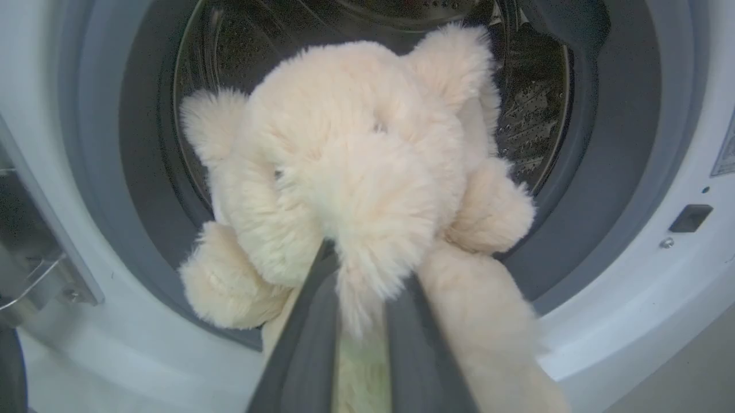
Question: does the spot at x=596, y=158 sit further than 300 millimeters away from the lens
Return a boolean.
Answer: false

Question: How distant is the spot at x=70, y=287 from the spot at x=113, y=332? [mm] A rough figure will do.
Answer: 50 millimeters

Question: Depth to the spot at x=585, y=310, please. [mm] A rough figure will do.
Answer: 212 millimeters

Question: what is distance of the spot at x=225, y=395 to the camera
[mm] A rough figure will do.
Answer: 238 millimeters

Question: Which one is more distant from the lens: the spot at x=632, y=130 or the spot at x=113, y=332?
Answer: the spot at x=113, y=332

